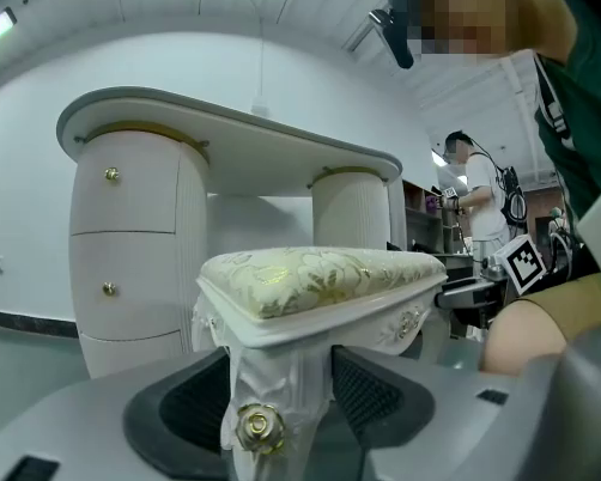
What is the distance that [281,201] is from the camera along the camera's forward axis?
98.4 cm

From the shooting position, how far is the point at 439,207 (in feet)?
4.492

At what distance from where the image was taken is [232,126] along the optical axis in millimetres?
380

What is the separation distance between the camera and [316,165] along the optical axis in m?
0.608

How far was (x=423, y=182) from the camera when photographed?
153.1 centimetres

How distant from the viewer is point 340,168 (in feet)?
2.040

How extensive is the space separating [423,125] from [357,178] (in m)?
1.959

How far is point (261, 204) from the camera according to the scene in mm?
933

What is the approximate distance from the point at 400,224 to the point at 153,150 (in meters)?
1.332

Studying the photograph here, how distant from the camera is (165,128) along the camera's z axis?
322 mm

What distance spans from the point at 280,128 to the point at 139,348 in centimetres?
61.8

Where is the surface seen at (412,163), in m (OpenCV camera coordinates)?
(0.991, -0.692, 1.452)

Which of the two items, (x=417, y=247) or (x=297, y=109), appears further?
(x=417, y=247)

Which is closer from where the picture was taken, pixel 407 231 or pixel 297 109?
pixel 297 109

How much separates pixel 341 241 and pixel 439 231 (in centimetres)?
133.6

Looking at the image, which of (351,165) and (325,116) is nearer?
(351,165)

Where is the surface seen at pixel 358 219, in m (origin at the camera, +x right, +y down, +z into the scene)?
(0.200, -0.074, 0.619)

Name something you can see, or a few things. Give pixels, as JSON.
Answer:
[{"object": "stool leg", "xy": [262, 424]}]
